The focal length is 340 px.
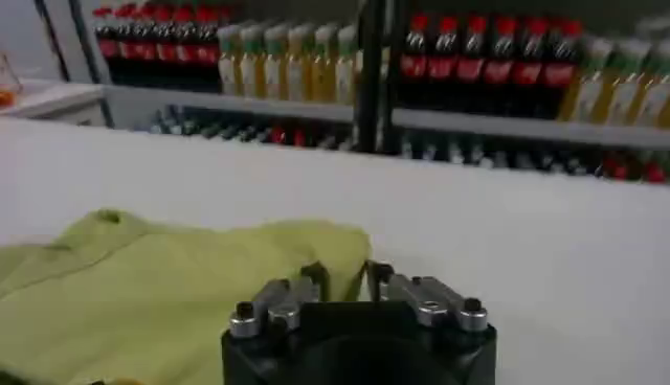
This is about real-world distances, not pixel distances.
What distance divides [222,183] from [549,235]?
1.124 feet

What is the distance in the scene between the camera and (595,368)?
196mm

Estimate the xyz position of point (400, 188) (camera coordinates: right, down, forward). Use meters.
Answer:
(0.067, -0.009, 0.368)

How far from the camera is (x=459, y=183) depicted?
1.202ft

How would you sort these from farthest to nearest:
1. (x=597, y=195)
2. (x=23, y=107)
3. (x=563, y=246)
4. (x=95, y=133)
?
(x=23, y=107)
(x=95, y=133)
(x=597, y=195)
(x=563, y=246)

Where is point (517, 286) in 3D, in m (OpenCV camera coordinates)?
(0.132, 0.065, 0.249)

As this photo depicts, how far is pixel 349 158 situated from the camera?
431 mm

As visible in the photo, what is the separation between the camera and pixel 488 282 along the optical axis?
25.4 cm

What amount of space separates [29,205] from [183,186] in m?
0.177

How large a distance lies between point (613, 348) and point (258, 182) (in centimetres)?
34.6

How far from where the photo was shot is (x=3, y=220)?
371 mm

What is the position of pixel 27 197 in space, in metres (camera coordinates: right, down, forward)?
(-0.377, 0.000, 0.410)

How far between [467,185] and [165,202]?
1.090 feet

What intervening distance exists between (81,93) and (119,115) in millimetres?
123

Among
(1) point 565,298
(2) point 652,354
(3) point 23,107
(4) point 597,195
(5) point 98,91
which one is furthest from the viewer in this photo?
(5) point 98,91

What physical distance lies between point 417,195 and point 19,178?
518 mm

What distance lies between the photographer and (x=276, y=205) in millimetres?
361

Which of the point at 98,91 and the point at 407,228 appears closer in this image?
the point at 407,228

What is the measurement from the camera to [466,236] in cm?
29.7

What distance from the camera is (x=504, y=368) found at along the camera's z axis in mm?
201

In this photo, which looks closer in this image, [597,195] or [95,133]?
[597,195]

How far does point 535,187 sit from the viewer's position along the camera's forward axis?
34.9 centimetres

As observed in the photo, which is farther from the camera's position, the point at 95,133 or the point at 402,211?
the point at 95,133
